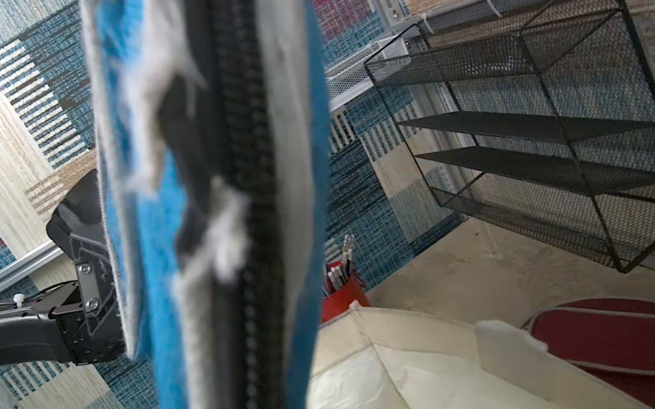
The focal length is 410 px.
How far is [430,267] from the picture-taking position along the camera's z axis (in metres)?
0.867

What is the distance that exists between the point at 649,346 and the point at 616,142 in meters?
0.232

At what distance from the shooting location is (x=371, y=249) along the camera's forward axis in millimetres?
943

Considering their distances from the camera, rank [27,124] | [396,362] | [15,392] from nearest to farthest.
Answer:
[396,362] < [27,124] < [15,392]

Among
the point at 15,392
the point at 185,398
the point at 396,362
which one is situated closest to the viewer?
the point at 185,398

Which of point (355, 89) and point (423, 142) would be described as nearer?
point (355, 89)

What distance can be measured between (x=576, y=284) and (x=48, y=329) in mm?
707

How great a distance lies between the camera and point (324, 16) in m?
0.797

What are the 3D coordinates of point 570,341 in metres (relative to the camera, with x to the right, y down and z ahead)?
(0.275, 0.148, 0.571)

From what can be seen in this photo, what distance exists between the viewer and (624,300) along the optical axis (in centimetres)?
60.8

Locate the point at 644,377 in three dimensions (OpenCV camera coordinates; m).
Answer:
(0.310, 0.160, 0.509)

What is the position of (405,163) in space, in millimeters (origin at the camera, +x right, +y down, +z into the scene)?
(153, -86, 926)

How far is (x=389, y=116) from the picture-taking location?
35.07 inches

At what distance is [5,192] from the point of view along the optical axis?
0.629 m

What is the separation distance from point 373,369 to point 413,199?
24.96 inches

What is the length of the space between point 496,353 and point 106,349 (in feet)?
1.046

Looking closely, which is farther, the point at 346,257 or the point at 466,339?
the point at 346,257

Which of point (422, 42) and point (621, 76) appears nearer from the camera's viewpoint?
point (621, 76)

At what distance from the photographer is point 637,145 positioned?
59.3 centimetres

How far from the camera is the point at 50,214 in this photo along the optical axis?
666 millimetres

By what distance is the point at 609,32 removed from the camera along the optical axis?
525 mm

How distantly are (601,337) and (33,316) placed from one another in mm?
623

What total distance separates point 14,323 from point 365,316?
1.101 ft
